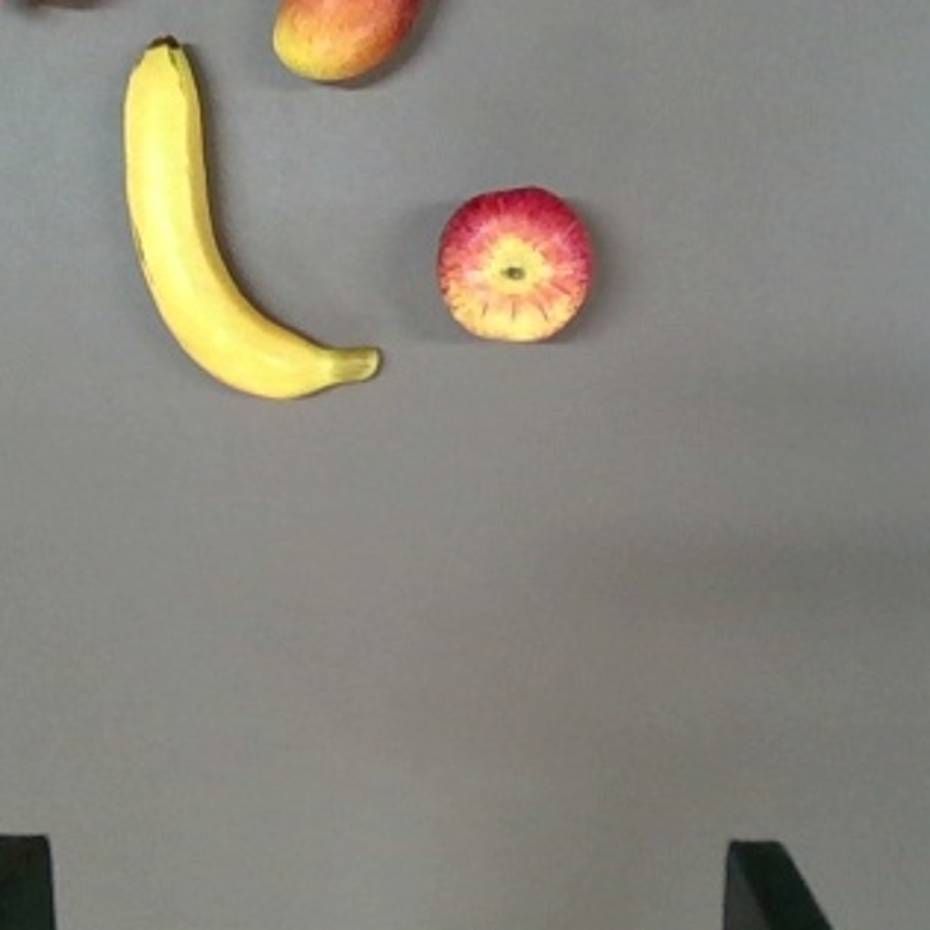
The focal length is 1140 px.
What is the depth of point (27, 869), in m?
0.143
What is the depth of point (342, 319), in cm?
60.1
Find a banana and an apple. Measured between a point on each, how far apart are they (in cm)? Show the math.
Banana: pixel (219, 325), depth ~ 56.7 cm
Apple: pixel (513, 248), depth ~ 52.8 cm
Offset in the image plane ~ 14.7 cm
Depth offset = 56.7 - 52.8 = 3.9 cm
Straight-line distance = sqrt(offset in the image plane**2 + depth offset**2) = sqrt(14.7**2 + 3.9**2) = 15.2 cm
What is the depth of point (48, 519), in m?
0.631
